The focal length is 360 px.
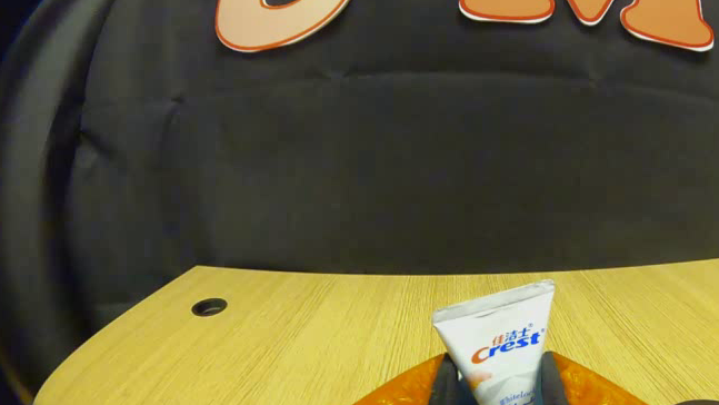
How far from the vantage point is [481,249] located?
0.495 m

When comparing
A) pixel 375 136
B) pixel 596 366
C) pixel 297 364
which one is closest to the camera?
pixel 596 366

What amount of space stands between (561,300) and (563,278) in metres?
0.076

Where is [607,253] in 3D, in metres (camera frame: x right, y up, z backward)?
(0.372, -0.088, -0.441)

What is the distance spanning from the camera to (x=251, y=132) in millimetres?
541

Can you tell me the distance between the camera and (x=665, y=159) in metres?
0.366

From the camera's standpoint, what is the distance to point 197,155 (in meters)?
0.586

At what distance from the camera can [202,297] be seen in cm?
53.3

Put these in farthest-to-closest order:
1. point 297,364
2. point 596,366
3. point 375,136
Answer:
1. point 375,136
2. point 297,364
3. point 596,366

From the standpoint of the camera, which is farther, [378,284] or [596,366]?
[378,284]

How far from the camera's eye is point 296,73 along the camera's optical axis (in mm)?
492

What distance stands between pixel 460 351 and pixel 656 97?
0.483m

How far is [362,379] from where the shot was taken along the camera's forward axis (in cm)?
31.8

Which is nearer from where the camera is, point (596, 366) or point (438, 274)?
point (596, 366)

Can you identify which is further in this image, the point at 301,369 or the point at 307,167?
the point at 307,167

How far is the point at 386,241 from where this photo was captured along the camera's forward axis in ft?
1.747

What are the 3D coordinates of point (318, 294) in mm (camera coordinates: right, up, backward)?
(-68, -151, -521)

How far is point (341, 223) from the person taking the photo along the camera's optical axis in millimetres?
542

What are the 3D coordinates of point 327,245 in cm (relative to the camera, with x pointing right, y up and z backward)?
(-5.3, -7.5, -56.4)

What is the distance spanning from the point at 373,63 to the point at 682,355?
559 millimetres

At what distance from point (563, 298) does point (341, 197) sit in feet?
1.167

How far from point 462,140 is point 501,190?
0.314 feet

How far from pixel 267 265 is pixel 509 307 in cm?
54.8
